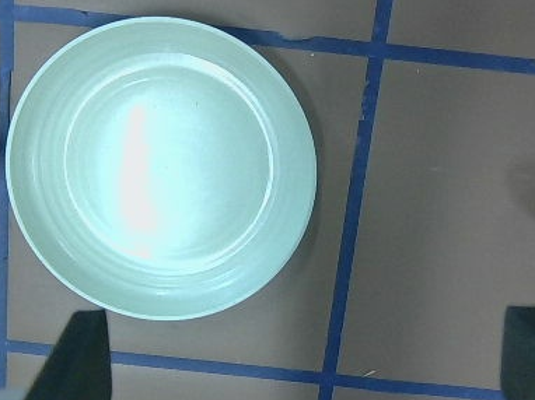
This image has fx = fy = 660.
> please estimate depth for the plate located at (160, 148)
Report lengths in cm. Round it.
About 43 centimeters
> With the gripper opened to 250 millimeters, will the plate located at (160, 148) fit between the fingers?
Yes
